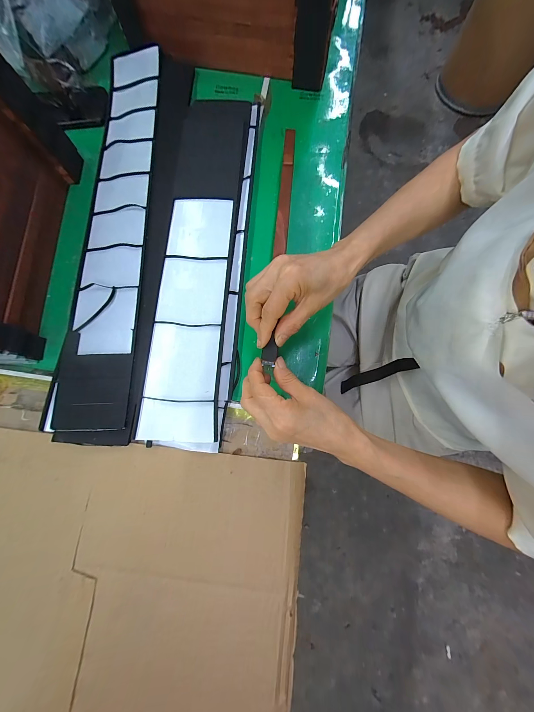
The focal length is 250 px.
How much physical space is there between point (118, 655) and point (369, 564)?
875 mm

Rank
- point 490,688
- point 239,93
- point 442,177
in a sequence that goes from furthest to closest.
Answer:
1. point 490,688
2. point 239,93
3. point 442,177

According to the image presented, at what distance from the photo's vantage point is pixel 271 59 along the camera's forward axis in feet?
1.415

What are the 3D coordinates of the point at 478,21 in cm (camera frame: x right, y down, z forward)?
(83.5, -132.2, 100.4)

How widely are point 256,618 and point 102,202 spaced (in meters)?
0.584

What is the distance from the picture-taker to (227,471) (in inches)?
12.16

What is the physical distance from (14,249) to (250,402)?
373 mm

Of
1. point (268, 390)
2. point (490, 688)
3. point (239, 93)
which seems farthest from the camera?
point (490, 688)

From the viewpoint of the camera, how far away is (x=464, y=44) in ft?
3.500

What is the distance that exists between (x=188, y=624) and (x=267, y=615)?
0.282ft

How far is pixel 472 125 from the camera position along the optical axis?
4.215 ft

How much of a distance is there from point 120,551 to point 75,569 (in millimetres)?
54

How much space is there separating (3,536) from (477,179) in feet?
2.104

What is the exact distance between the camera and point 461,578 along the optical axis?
85.7 centimetres

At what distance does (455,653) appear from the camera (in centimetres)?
80.7

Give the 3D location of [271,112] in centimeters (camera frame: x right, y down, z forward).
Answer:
(0.8, -41.6, 43.5)

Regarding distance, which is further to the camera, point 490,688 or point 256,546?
point 490,688

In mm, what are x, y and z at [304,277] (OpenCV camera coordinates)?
(34, -70, 227)

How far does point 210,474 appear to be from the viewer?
30.8 centimetres

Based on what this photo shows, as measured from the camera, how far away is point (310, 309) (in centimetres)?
24.8

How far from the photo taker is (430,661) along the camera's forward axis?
80.9cm

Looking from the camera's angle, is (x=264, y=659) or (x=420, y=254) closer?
(x=264, y=659)

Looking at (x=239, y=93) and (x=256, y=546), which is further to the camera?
(x=239, y=93)
